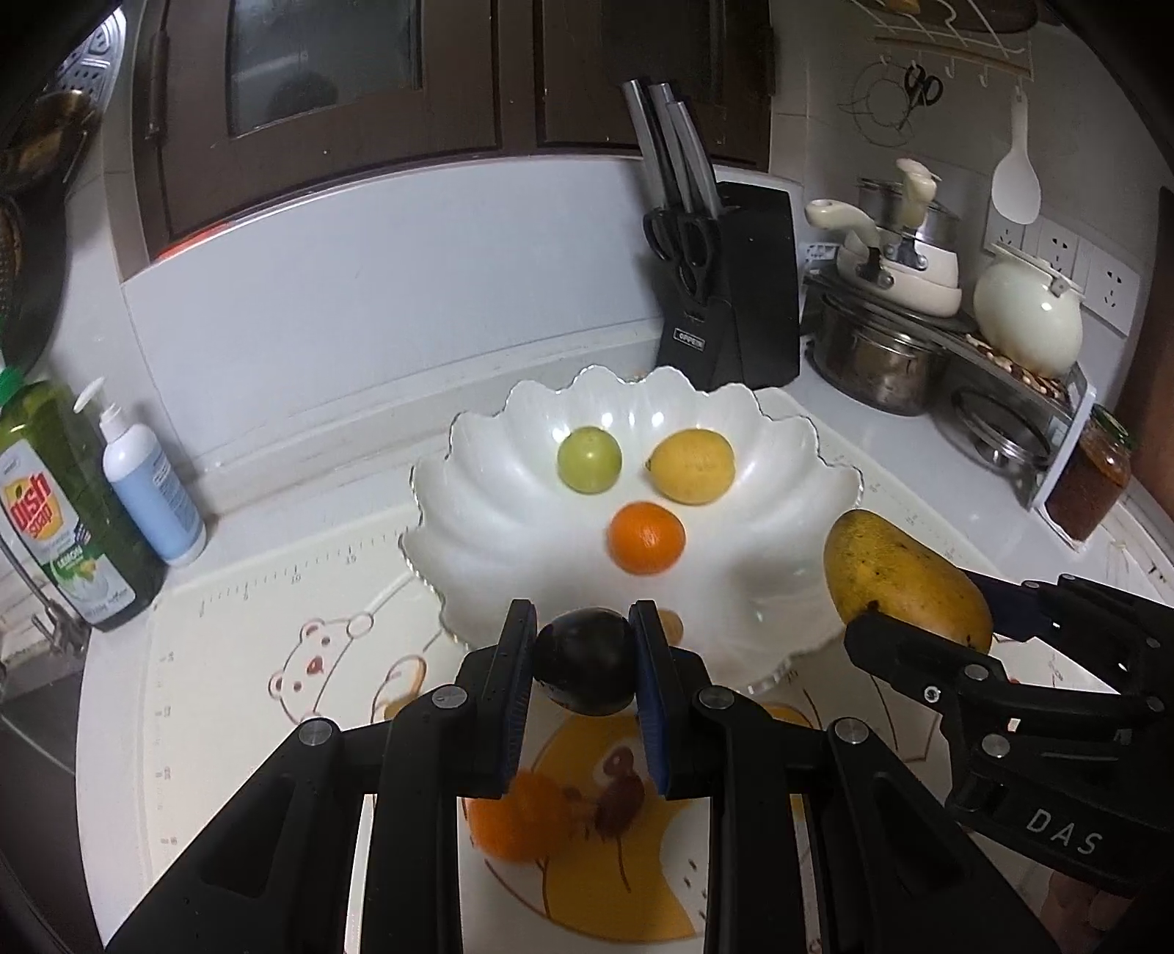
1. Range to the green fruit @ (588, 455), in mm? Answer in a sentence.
In camera coordinates, the green fruit @ (588, 455) has a depth of 321 mm.
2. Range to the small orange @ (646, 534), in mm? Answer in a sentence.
In camera coordinates, the small orange @ (646, 534) has a depth of 264 mm.
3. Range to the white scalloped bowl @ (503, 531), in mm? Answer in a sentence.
In camera coordinates, the white scalloped bowl @ (503, 531) has a depth of 310 mm.
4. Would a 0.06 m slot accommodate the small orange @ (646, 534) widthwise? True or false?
true
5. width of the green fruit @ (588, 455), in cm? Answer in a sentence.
The width of the green fruit @ (588, 455) is 4.7 cm.
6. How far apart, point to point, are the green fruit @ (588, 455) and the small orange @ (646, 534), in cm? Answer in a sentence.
Measured point to point, the green fruit @ (588, 455) and the small orange @ (646, 534) are 8.4 cm apart.
